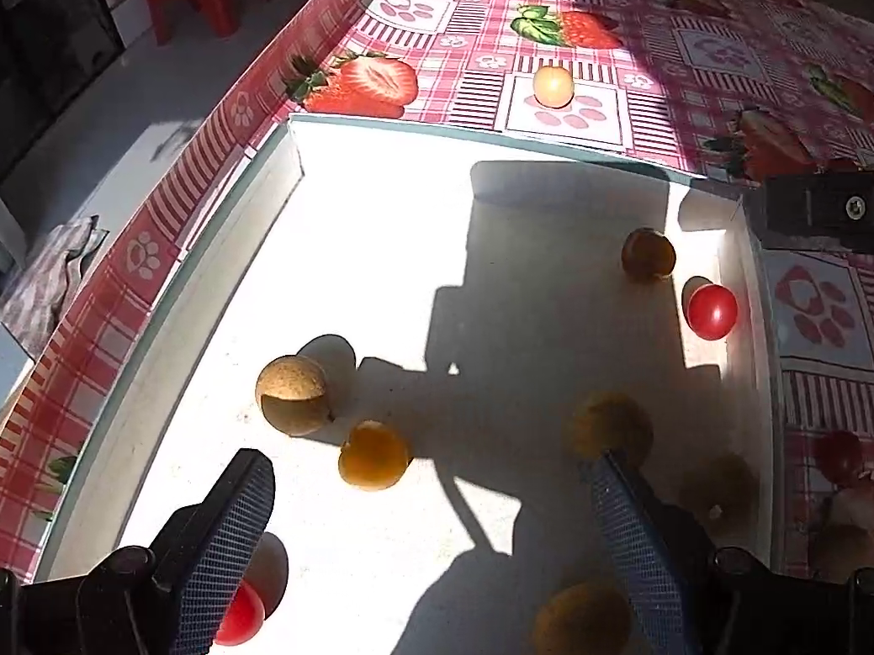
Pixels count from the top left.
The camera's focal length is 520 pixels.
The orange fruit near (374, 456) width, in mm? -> 20
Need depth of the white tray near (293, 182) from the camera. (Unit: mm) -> 239
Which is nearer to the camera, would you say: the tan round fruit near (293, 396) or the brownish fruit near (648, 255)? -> tan round fruit
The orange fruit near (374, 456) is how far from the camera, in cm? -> 14.8
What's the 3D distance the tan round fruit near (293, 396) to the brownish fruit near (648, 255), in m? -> 0.141
